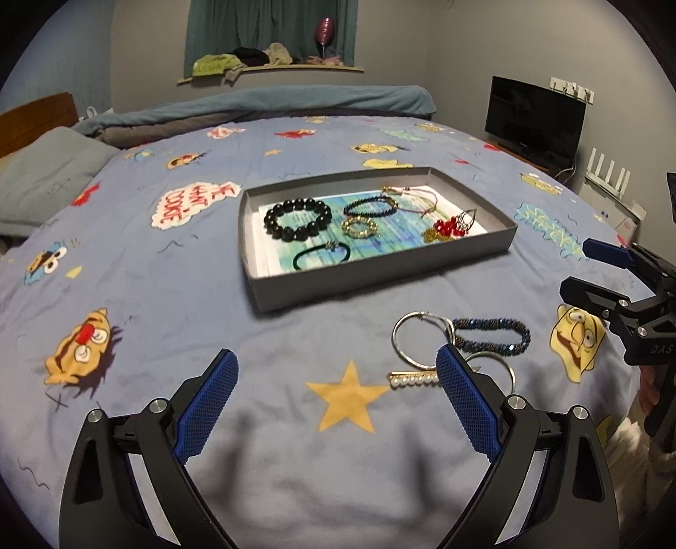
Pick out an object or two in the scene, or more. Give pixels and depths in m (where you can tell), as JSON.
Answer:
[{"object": "silver hoop", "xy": [416, 340]}, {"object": "dark blue beaded bracelet", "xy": [492, 336]}, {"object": "TV", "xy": [535, 116]}, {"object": "pearl clip", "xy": [414, 380], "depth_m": 0.159}, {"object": "blue cartoon sheet", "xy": [169, 304], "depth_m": 0.204}, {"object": "grey tray", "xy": [380, 277], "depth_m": 0.220}]

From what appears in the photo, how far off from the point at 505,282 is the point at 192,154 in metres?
0.761

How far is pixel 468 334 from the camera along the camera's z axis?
7.25 inches

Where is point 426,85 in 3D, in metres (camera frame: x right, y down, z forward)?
(0.879, -1.911, 1.937)

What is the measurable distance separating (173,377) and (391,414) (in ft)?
0.494

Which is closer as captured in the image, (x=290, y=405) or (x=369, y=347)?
(x=290, y=405)

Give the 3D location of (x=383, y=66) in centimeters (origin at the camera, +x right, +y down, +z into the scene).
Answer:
(42.5, -199.1, 180.5)

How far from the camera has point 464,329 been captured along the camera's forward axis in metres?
0.188

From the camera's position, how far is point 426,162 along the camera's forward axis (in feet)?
1.701

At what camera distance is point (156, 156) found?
1.939 ft

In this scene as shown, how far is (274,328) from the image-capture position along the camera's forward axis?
19.2cm

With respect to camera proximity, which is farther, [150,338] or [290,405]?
[150,338]

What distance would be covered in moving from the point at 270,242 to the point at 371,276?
0.124 m

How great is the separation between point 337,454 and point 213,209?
0.342m

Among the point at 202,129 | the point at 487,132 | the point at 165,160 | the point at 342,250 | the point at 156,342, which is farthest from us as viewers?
the point at 487,132

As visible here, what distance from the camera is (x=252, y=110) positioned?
92.2 cm

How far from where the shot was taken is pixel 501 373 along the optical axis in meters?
0.159

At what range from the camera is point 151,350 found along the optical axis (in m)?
0.164
